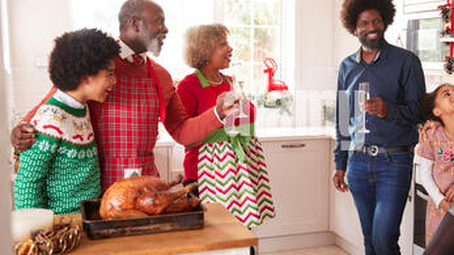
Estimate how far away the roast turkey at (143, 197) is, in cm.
129.3
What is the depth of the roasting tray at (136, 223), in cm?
128.6
